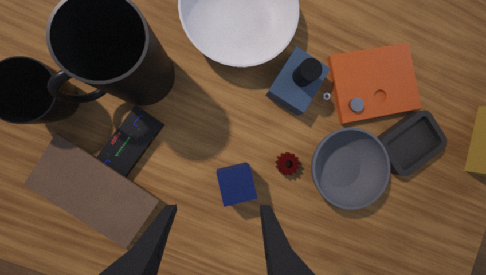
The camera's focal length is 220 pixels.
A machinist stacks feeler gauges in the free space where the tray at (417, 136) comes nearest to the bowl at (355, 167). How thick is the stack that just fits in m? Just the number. 0.010
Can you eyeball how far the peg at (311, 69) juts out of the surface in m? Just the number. 0.031
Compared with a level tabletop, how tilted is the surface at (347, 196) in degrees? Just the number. 42
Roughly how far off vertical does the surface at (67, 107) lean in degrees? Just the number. 10
